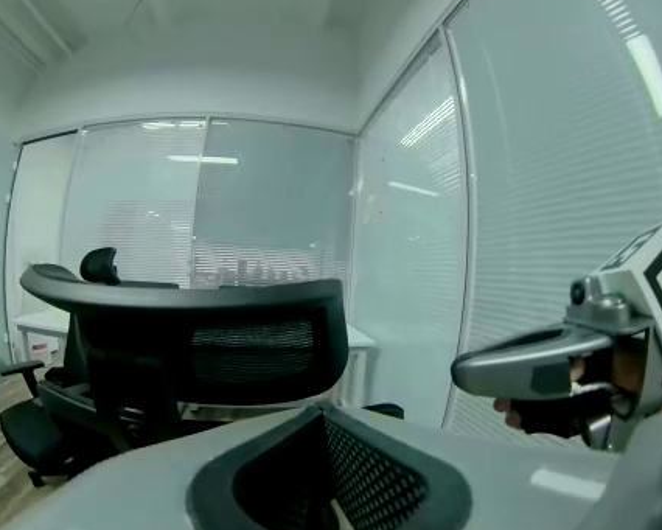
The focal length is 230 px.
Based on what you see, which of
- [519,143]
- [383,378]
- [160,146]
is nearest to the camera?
[519,143]

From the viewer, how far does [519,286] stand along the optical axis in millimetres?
595

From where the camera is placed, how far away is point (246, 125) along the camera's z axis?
5.832ft

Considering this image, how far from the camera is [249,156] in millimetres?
1777

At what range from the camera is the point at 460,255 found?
843 mm

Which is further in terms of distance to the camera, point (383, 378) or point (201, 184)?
point (201, 184)

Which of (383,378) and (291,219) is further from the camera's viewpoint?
(291,219)

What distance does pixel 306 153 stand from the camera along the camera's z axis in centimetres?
190.0

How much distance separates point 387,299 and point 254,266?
3.371 ft

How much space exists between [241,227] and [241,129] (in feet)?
2.758

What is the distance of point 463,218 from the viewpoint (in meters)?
0.843

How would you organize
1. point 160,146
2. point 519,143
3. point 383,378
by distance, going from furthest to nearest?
1. point 160,146
2. point 383,378
3. point 519,143

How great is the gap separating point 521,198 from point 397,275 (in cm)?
74.6

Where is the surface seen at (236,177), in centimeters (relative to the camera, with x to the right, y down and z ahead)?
(-72.9, -70.0, 174.4)

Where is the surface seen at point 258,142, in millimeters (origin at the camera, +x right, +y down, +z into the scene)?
(-578, -1020, 1800)

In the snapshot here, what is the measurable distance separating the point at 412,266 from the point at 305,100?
1784 mm

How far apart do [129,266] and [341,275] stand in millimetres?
1710

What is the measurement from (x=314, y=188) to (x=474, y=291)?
1490 millimetres

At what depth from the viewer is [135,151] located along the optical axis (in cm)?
152.7

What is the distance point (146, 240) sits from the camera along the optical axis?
5.052 ft

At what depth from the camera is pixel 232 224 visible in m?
1.722

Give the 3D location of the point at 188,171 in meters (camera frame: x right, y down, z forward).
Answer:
(-1.104, -0.764, 1.643)
